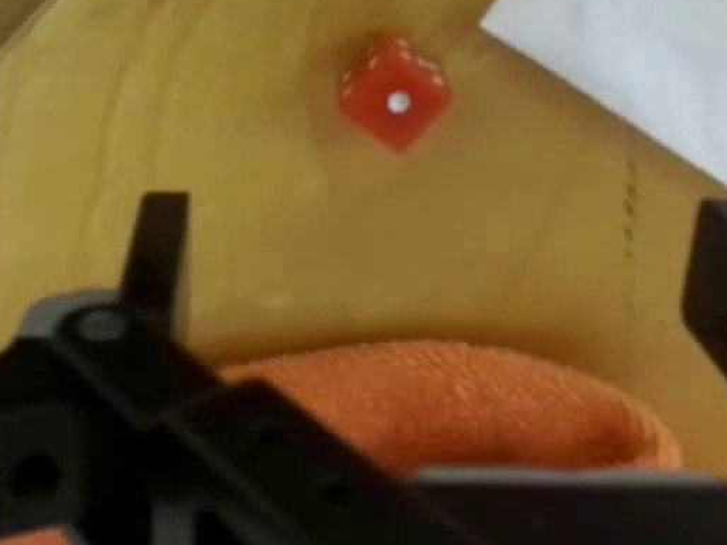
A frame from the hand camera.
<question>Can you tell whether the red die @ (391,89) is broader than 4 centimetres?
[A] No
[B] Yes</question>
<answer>[A]</answer>
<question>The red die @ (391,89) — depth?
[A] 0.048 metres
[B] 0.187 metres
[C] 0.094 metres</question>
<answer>[B]</answer>
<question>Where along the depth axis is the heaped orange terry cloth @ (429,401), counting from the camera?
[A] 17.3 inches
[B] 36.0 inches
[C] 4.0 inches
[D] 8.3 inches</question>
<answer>[D]</answer>
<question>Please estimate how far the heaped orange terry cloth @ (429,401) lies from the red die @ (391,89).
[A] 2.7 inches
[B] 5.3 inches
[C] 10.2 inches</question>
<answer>[A]</answer>
